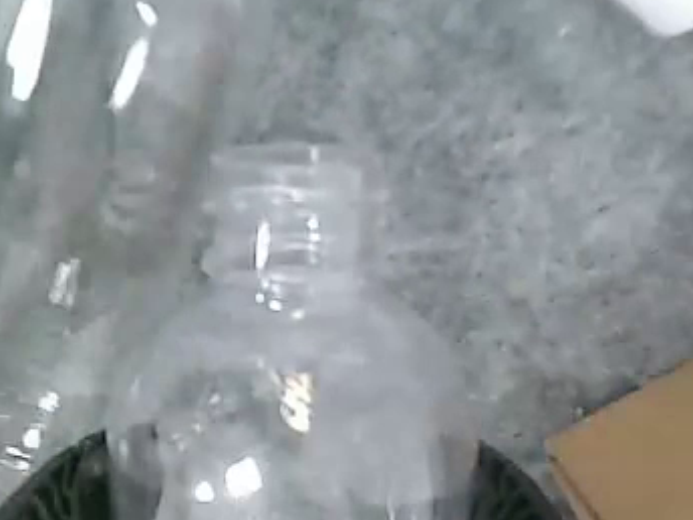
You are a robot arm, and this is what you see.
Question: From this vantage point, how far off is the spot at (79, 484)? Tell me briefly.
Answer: It's roughly 4.5 inches from the lens.

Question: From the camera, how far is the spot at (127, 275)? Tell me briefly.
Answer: Somewhere near 5.6 inches.

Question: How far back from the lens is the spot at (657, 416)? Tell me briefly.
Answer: Roughly 5.8 inches.

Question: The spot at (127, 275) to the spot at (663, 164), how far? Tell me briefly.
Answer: Looks like 3.5 inches.

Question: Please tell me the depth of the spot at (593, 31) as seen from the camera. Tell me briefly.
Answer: Looks like 5.8 inches.

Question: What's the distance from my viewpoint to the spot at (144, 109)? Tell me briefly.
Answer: Estimated at 5.4 inches.

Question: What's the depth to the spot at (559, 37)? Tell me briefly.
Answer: The camera is 5.8 inches from the spot at (559, 37).

